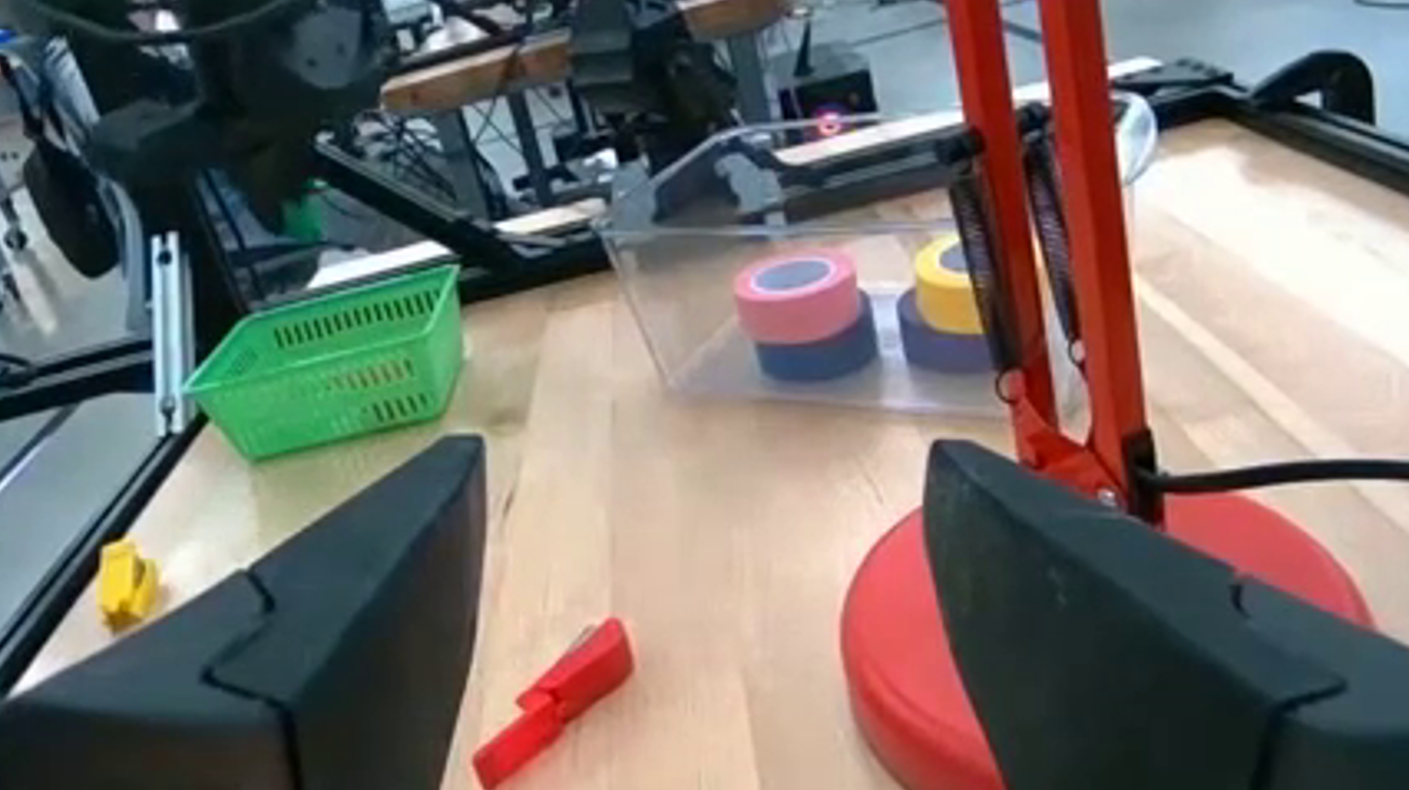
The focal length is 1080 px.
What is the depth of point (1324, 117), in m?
0.644
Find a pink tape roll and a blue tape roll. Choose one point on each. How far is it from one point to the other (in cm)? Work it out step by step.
Pink tape roll: at (798, 292), depth ≈ 47.6 cm
Blue tape roll: at (828, 358), depth ≈ 49.5 cm
Offset in the image plane ≈ 3.5 cm
Depth offset = 49.5 - 47.6 = 1.9 cm
Distance = √(offset in the image plane² + depth offset²) = √(3.5² + 1.9²) = 4.0 cm
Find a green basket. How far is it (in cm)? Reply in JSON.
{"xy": [335, 368], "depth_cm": 59.7}
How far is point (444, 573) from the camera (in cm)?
8.7
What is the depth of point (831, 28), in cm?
423.7
